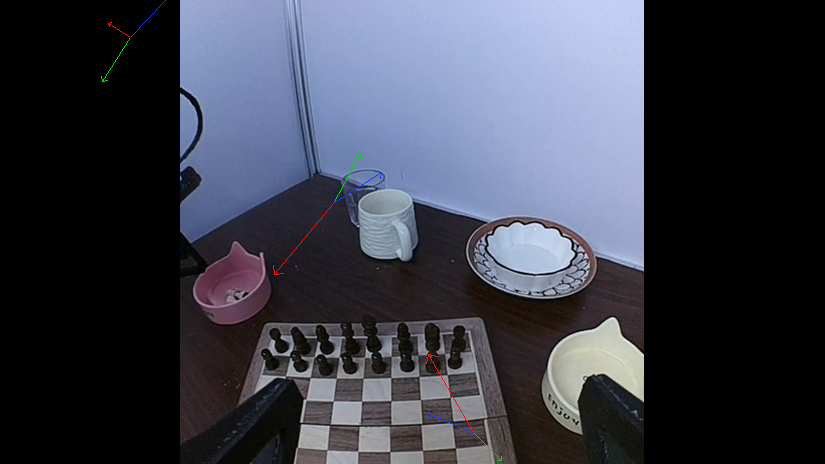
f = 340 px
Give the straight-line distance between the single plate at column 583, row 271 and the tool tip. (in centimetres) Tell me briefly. The single plate at column 583, row 271 is 44cm away.
